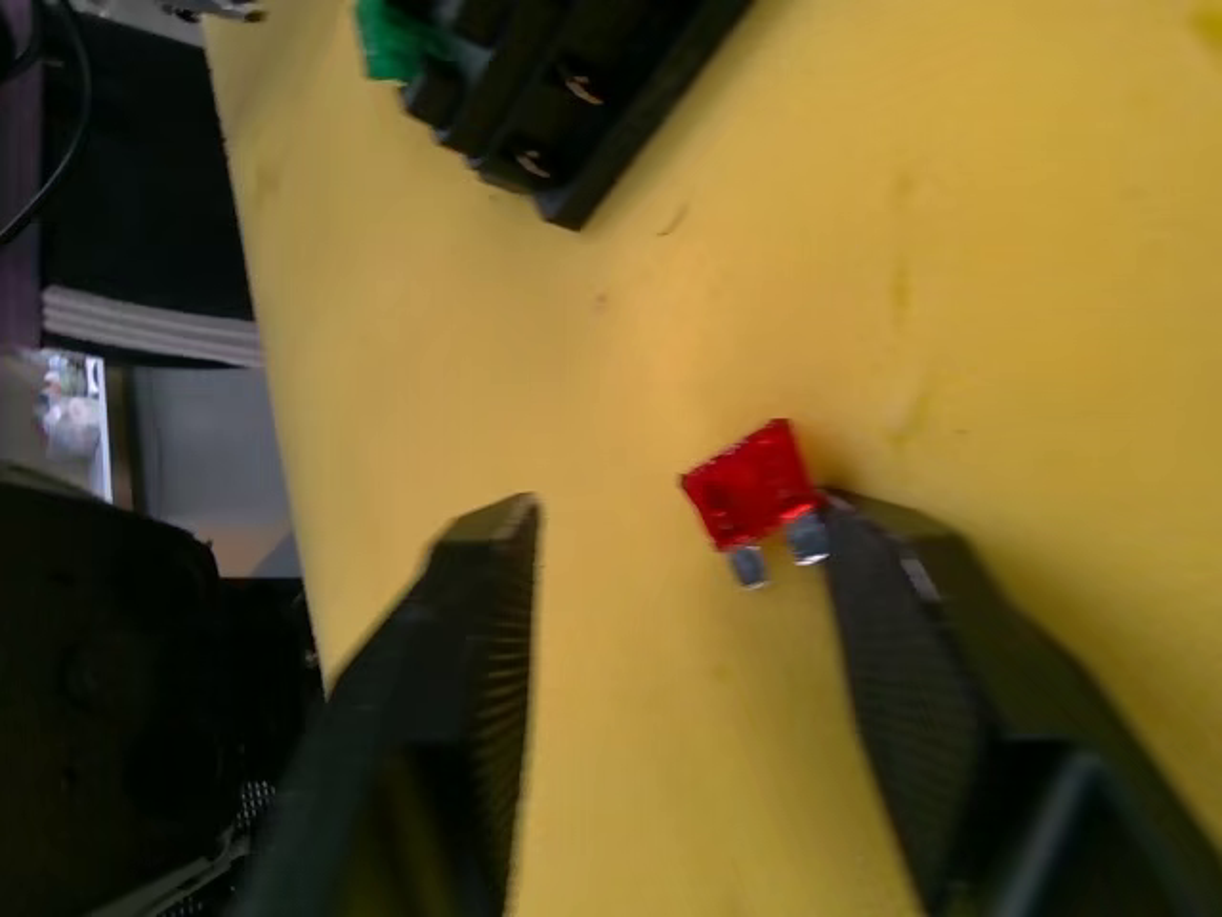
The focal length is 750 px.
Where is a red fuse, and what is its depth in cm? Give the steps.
Location: (753, 491)
Endpoints: (708, 534), (811, 483)
Apparent span = sqrt((811 - 708)^2 + (534 - 483)^2) = 115 px
Real span: about 1.5 cm
Distance = focal length * real span / apparent span = 750 * 1.5 / 115 = 9.8 cm
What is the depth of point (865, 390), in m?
0.095
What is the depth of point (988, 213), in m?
0.084
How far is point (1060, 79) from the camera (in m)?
0.079
